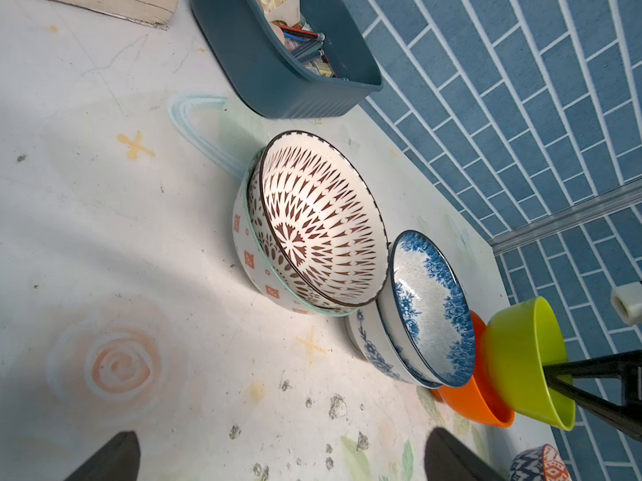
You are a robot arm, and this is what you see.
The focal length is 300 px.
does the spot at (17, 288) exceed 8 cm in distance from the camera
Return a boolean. True
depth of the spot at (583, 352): 69.5 cm.
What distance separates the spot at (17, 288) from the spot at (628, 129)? 91.5 cm.
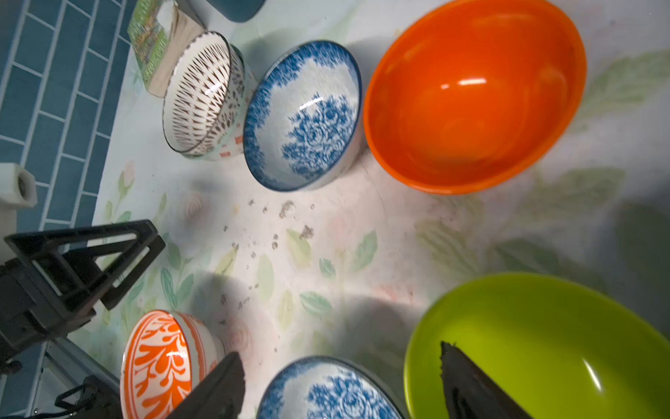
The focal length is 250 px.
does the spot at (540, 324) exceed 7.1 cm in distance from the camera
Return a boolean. True
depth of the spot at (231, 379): 8.1 cm.
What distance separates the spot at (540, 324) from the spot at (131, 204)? 56.1 cm.
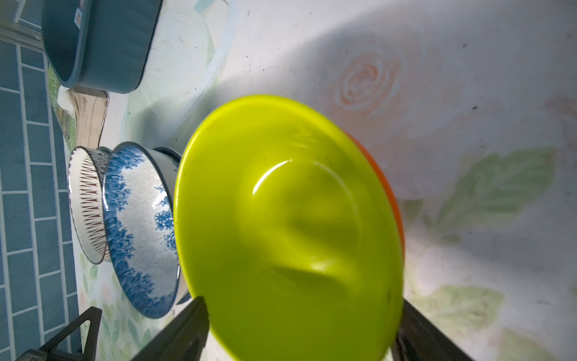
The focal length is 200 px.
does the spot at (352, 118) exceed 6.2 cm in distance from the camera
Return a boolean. True
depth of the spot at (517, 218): 10.2 cm.
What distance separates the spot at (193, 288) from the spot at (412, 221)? 13.0 cm.
